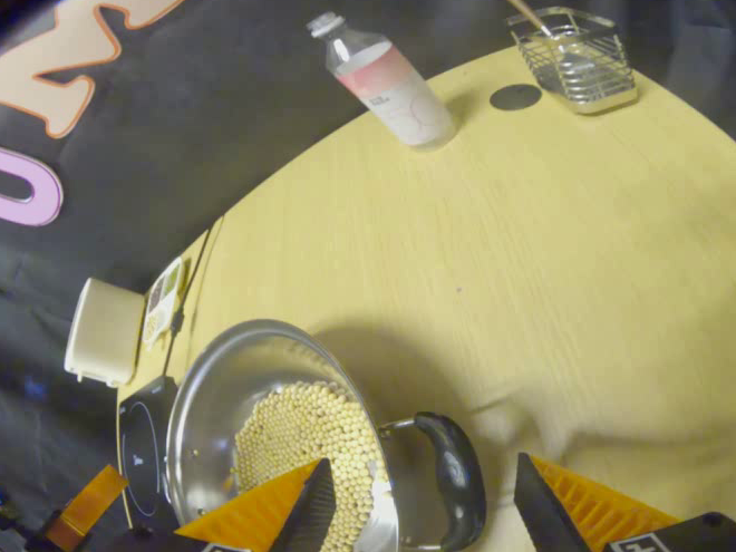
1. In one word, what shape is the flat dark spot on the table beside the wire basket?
Round
2. Quick check: how far is the cooktop at (142, 454) from the bottle at (385, 81) (millimeters)? Leave out the unit.
612
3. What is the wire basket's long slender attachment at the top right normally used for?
Holding or lifting the basket
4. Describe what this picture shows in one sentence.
A gripper with orange ribbed fingers is over a light wooden table holding a metal pot of pale round beans, a bottle with a pink and white label, and a small wire basket.
